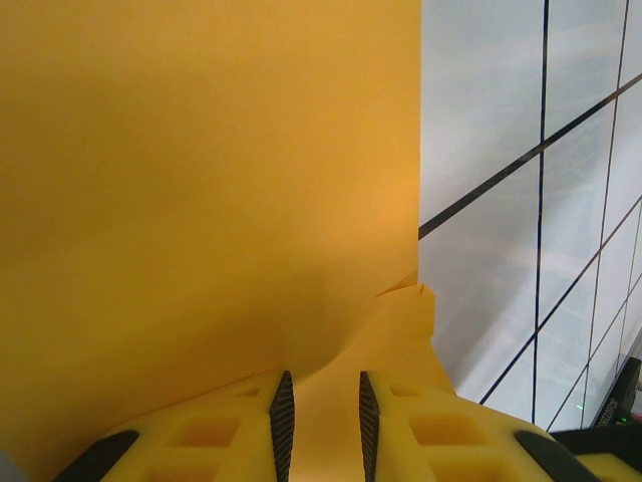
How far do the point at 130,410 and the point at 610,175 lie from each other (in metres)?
0.28

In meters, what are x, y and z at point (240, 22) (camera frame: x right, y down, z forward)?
(-0.014, -0.038, 0.068)

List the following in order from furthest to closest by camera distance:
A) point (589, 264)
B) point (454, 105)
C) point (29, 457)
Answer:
point (589, 264) > point (454, 105) > point (29, 457)

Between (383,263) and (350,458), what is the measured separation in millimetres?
58

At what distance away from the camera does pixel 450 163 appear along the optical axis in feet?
0.40

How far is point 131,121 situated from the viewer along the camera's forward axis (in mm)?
60

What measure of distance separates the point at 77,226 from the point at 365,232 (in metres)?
0.06

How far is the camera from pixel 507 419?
0.07 m

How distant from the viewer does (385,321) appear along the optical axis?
113 mm

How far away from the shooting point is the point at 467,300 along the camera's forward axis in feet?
0.49

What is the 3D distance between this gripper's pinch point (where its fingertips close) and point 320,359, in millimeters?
8

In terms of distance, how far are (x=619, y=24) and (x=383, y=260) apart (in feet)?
0.65

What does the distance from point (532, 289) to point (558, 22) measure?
0.380 feet

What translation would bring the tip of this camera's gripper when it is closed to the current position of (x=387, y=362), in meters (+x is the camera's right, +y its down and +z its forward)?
(0.019, 0.001, 0.023)

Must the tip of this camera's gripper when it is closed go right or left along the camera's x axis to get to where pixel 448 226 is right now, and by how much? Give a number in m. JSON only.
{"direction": "right", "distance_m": 0.041}

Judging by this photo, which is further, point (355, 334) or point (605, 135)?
point (605, 135)

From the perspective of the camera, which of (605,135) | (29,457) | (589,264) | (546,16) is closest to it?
(29,457)

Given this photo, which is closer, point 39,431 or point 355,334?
point 39,431

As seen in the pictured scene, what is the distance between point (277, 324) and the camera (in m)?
0.09

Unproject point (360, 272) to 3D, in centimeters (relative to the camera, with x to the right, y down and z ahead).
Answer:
(1.1, 0.8, 10.2)

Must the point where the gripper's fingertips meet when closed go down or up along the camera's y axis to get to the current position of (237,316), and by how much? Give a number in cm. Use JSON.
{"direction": "up", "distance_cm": 1.9}

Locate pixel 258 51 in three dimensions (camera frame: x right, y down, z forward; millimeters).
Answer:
(-11, -35, 72)

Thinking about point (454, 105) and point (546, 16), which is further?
point (546, 16)

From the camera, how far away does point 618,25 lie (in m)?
0.20

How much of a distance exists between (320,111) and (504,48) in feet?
0.28

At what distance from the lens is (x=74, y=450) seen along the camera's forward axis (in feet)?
0.21

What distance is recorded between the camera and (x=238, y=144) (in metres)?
0.07
